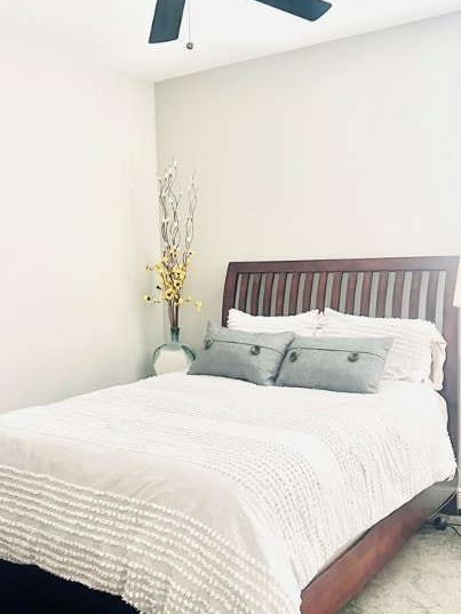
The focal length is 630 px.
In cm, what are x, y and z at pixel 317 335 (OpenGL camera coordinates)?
(50, -16, -356)

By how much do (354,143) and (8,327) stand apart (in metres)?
2.39

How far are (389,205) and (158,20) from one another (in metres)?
1.79

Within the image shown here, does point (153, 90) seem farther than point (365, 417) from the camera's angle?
Yes

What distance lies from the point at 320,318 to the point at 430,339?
0.67 metres

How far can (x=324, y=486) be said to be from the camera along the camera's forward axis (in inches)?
83.1

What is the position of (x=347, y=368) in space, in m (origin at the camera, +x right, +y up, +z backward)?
(0.58, -0.31, -3.09)

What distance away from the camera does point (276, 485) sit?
6.35ft

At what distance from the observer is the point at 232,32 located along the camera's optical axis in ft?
12.6

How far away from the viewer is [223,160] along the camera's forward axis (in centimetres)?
454

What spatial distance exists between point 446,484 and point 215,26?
115 inches

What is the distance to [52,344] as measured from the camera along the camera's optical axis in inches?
160

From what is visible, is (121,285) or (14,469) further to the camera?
(121,285)

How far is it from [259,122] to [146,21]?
103cm

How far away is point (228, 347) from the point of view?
3.56 metres

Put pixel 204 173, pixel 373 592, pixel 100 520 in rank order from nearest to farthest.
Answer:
pixel 100 520, pixel 373 592, pixel 204 173

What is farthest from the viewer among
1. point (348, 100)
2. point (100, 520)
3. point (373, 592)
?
point (348, 100)

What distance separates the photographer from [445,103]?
140 inches

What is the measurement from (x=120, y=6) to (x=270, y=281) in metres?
1.85

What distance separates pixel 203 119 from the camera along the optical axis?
4622 mm

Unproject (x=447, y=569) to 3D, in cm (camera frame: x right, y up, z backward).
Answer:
(99, -120, -278)

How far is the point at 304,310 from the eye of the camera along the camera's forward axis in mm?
4000

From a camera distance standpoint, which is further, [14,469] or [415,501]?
[415,501]
